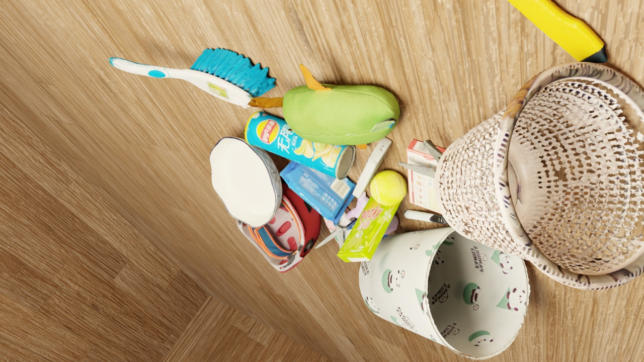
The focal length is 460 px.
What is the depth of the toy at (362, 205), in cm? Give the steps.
Edge pixels: (356, 203), (396, 229)
Actual span across the view ≈ 10.1 cm
Span in pixels = sqrt((396 - 356)^2 + (229 - 203)^2) = 48 px
Depth = focal length * actual span / span in pixels = 460 * 10.1 / 48 = 96.8 cm
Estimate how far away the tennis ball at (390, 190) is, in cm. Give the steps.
Edge pixels: (369, 187), (406, 187)
Actual span across the view ≈ 6.7 cm
Span in pixels = 406 - 369 = 37 px
Depth = focal length * actual span / span in pixels = 460 * 6.7 / 37 = 83.3 cm
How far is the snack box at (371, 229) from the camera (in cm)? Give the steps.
Edge pixels: (379, 203), (347, 262)
Actual span across the view ≈ 12.8 cm
Span in pixels = sqrt((379 - 347)^2 + (262 - 203)^2) = 67 px
Depth = focal length * actual span / span in pixels = 460 * 12.8 / 67 = 87.9 cm
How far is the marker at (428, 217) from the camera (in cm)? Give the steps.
Edge pixels: (404, 213), (445, 220)
Actual span across the view ≈ 7.9 cm
Span in pixels = sqrt((445 - 404)^2 + (220 - 213)^2) = 42 px
Depth = focal length * actual span / span in pixels = 460 * 7.9 / 42 = 86.5 cm
